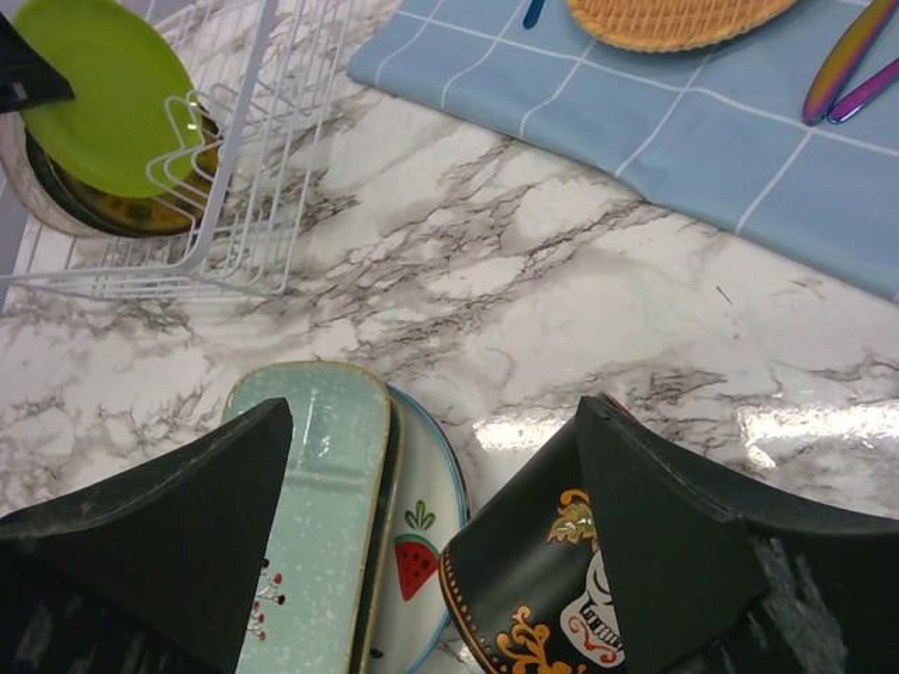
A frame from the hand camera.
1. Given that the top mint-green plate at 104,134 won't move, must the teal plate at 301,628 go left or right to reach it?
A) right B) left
B
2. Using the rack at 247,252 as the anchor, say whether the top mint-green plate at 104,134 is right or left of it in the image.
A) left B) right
A
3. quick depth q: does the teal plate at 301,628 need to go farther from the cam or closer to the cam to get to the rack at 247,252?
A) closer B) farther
B
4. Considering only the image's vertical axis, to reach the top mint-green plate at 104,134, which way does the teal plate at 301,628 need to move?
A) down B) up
B
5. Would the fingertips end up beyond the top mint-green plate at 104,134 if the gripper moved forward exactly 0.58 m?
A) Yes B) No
A
